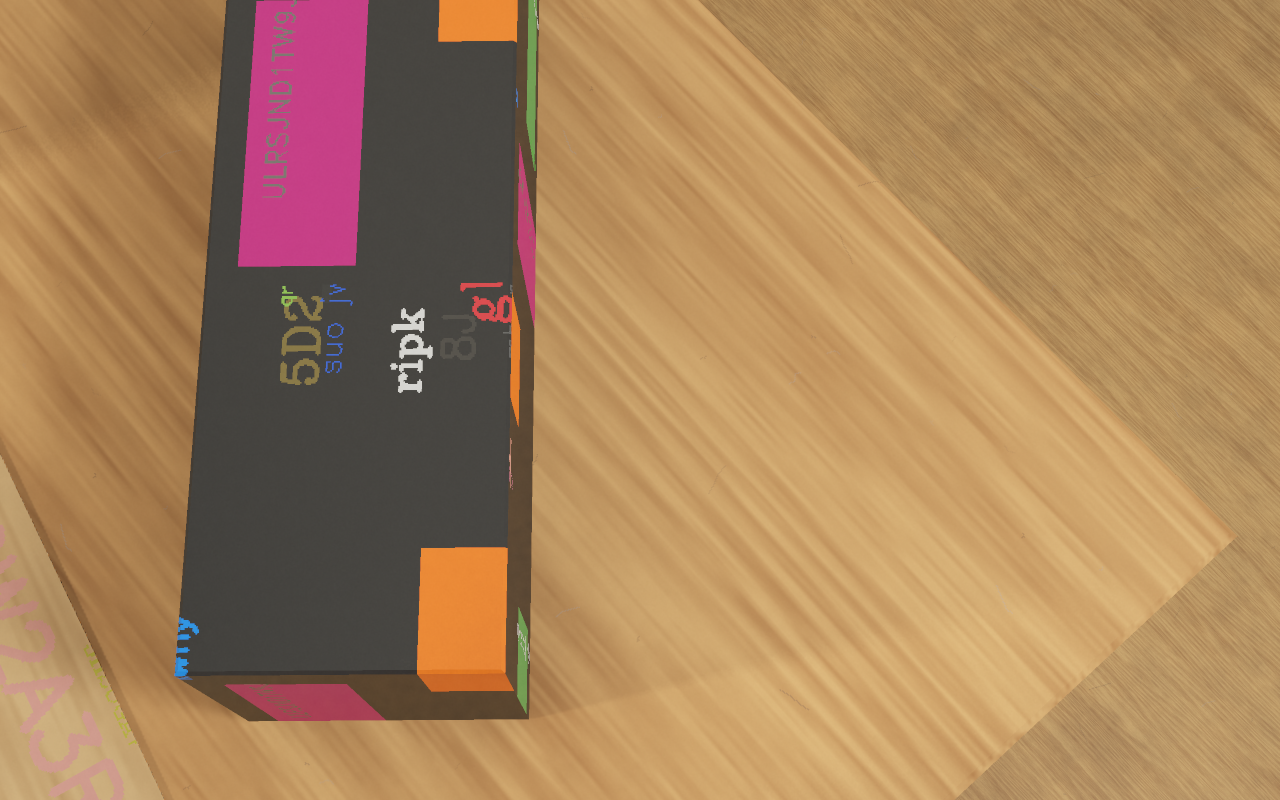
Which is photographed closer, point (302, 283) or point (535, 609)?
point (302, 283)

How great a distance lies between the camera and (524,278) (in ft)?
1.425

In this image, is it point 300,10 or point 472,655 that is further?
point 300,10

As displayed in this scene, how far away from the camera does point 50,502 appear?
0.457 meters

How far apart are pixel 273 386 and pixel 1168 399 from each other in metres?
1.125

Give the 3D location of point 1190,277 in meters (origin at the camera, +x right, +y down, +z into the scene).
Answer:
(0.447, -0.099, 1.430)

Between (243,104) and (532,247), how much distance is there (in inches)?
3.45

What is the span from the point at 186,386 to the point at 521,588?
0.377 ft

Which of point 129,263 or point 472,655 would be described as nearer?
point 472,655

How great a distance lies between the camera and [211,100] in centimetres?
49.2

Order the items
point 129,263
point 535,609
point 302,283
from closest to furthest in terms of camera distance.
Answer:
1. point 302,283
2. point 535,609
3. point 129,263

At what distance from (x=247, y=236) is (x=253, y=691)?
10.3 centimetres

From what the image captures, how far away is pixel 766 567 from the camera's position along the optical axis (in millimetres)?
449

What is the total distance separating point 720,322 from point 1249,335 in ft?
3.457

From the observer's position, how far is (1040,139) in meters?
1.469

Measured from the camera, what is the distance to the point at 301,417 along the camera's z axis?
38.8cm

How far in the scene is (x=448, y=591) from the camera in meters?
0.375

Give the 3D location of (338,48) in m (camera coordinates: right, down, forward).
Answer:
(-0.071, -0.083, 0.416)

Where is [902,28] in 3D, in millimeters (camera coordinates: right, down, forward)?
(224, -317, 1503)

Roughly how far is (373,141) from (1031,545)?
193mm

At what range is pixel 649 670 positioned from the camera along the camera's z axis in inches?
17.37

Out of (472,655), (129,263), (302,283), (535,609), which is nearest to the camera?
(472,655)

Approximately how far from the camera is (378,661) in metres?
0.371
